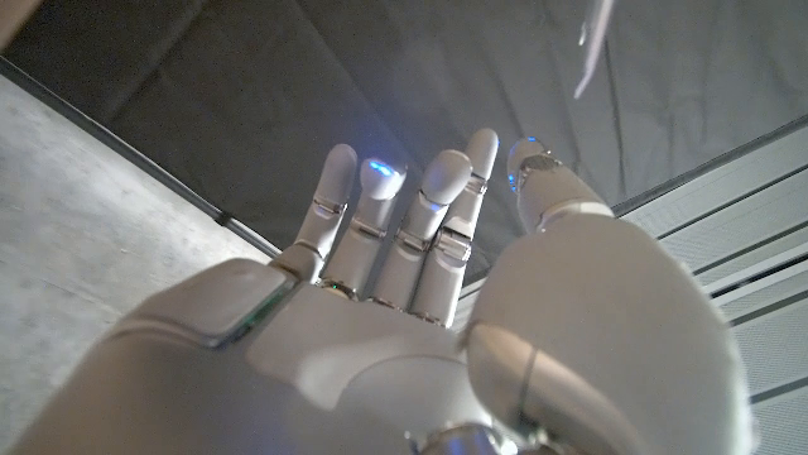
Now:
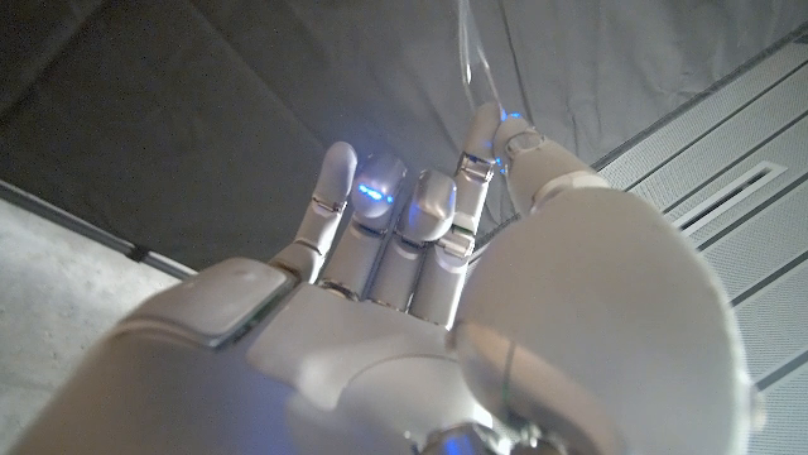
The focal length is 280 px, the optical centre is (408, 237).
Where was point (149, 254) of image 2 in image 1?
[231, 220]
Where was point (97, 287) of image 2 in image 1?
[190, 244]
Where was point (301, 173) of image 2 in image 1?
hidden
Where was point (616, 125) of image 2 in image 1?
[727, 128]
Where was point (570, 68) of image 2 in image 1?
[675, 58]
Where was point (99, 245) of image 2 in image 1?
[194, 208]
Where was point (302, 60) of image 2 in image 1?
[381, 45]
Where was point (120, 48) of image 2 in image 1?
[226, 33]
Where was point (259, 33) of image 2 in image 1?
[344, 18]
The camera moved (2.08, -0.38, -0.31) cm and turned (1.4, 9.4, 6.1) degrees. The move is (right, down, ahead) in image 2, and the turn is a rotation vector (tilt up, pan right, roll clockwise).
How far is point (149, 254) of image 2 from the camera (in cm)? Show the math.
In image 1: (231, 220)
Lens distortion: small
Without the rotation = (231, 220) rotated by (-1.4, -9.4, -6.1) degrees = (158, 249)
Shift in x = 158 − 149 = 9 px, too small to triangulate
Estimated depth ≈ 53.7 cm
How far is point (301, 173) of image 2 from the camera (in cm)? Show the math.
In image 1: hidden, so can't triangulate
Estimated depth ≈ 53.5 cm
